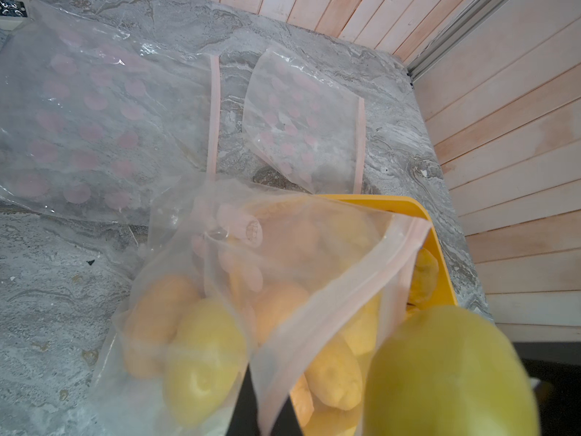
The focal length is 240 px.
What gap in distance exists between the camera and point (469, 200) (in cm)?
64.7

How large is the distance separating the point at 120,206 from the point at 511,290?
77.5 cm

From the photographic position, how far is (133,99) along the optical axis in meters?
0.303

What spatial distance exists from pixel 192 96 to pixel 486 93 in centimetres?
64.2

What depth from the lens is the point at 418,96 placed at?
2.374 ft

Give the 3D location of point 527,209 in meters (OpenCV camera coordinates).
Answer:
(0.487, -0.016, 0.569)

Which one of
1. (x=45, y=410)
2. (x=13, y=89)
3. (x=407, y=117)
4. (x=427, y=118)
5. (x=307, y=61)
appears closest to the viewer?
(x=45, y=410)

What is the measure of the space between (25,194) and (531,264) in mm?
853

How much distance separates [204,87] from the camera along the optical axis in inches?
14.19

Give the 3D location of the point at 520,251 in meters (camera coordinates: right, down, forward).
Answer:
(0.486, 0.067, 0.581)

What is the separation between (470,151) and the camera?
64.1 centimetres

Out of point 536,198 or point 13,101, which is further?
point 536,198

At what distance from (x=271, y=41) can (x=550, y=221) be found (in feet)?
2.084

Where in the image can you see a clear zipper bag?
(260, 264)

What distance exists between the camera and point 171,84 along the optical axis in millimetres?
336

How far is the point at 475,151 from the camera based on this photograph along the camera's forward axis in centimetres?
63.3

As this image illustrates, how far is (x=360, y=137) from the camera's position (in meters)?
0.503

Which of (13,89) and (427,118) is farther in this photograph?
(427,118)
